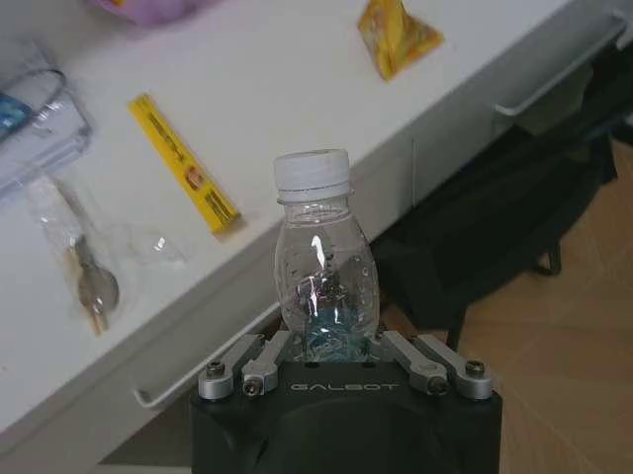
Please compare the surface at x=222, y=150 and the surface at x=504, y=358 and say which is nearer to the camera.
=> surface at x=222, y=150
What distance is the surface at x=90, y=285 from the camera at in cm? Number only.
=> 32.8
Check: the surface at x=145, y=285 nearer than 50 centimeters to camera?
=> Yes
How far is the surface at x=185, y=237 from me, looking through this camera in cm? Number only.
=> 34.6
Estimate the distance between the camera and the surface at x=383, y=59. Report lengths in cm. Number only.
=> 40.8
The surface at x=226, y=217 is how far from the camera in cm? Number only.
=> 34.0
What distance separates the surface at x=383, y=59 from the surface at x=226, y=217 in cm? Number only.
=> 23.8
